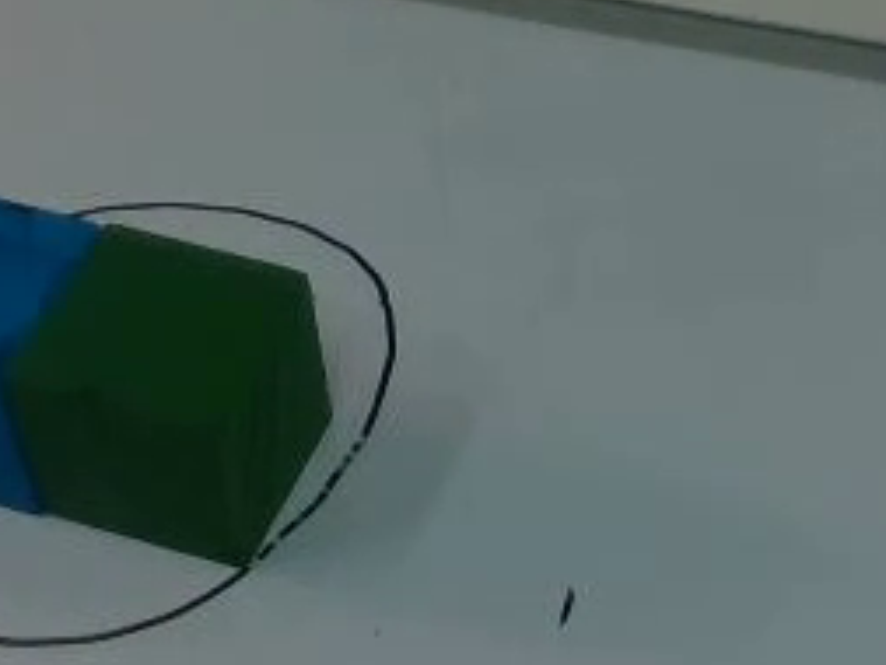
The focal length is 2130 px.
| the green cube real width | 7 cm |
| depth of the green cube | 44 cm |
